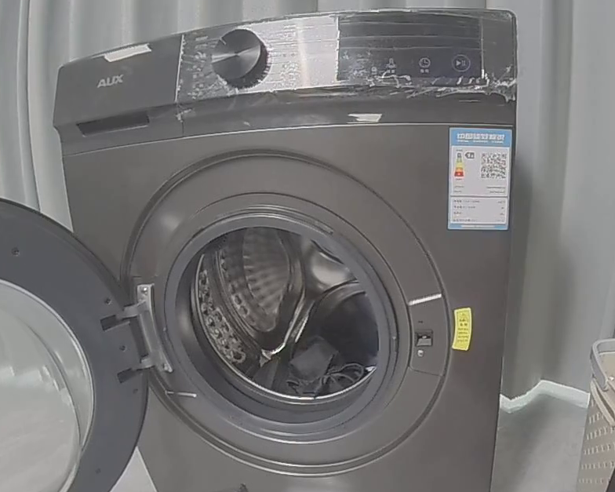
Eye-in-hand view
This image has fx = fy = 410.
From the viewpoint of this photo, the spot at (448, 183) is 42 cm away.
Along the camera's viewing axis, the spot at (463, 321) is 45 cm out.
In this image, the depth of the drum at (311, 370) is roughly 75 cm.
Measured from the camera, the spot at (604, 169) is 82 cm away.
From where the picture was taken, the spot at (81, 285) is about 51 cm away.
